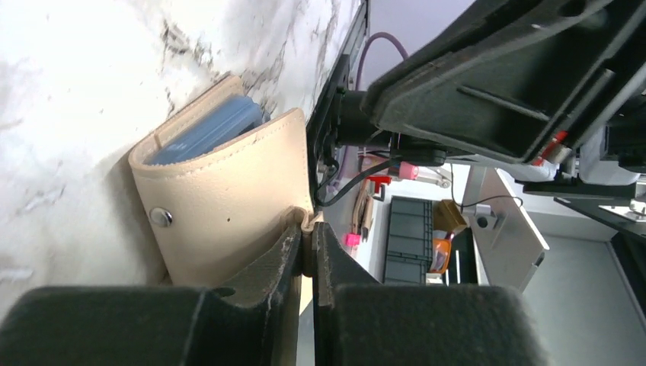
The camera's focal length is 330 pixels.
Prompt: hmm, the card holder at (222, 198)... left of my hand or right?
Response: Left.

